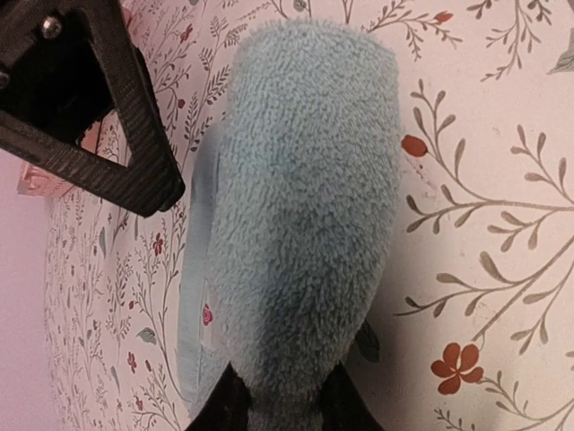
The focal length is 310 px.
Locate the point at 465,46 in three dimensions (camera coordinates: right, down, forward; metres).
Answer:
(0.071, -0.064, 0.093)

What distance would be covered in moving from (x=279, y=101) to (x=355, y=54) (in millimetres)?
26

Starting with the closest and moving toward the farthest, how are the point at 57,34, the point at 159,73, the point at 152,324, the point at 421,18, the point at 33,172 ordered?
the point at 57,34 < the point at 421,18 < the point at 152,324 < the point at 159,73 < the point at 33,172

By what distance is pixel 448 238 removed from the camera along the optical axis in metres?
0.091

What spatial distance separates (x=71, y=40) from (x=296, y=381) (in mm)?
123

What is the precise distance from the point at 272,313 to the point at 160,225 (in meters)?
0.146

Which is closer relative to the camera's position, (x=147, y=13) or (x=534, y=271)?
(x=534, y=271)

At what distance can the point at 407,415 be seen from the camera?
0.286 feet

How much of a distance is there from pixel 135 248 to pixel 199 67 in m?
0.143

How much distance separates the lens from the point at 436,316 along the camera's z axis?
3.52 inches

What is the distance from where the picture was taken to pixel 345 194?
0.245 ft

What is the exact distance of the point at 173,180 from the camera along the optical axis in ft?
0.291

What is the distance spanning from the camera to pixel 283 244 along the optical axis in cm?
7.4

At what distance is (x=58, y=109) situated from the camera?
0.342 ft

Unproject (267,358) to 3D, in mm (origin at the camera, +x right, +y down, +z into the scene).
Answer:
(-4, 38, 73)

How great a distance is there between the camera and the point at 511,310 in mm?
74

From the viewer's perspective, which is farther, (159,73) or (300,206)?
(159,73)

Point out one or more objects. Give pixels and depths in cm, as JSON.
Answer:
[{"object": "light blue towel", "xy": [305, 207], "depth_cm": 7.4}]
